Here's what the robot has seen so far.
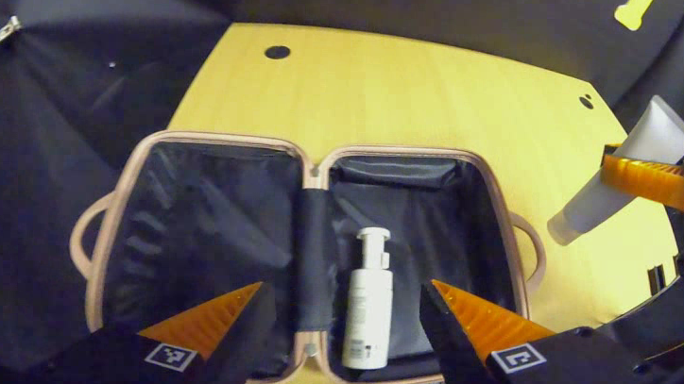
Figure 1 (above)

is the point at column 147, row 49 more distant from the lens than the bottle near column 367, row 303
Yes

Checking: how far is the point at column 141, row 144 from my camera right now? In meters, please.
0.327 m

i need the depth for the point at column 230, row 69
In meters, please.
0.528 m

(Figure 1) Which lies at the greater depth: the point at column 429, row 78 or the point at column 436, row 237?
The point at column 429, row 78

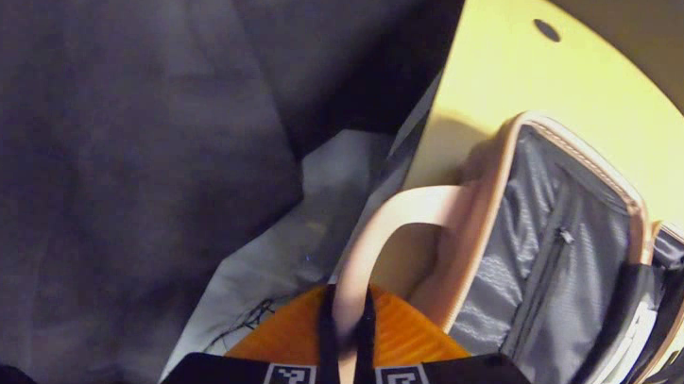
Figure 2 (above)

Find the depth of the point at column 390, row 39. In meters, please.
0.533 m

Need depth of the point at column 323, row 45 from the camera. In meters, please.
0.452 m

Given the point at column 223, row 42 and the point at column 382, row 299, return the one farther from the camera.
The point at column 223, row 42

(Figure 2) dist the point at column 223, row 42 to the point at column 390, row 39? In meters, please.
0.364 m

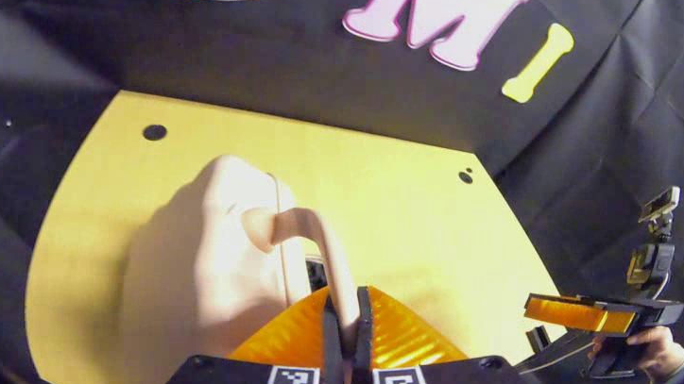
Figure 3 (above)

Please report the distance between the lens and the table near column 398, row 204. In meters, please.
0.699 m

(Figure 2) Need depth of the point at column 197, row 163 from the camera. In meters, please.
0.391 m

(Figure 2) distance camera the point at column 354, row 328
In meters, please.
0.111 m

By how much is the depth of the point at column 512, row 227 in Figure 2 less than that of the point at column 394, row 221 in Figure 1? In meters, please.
0.161 m

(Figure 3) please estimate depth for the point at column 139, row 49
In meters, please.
0.434 m

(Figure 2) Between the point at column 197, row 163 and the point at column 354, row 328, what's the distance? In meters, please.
0.362 m

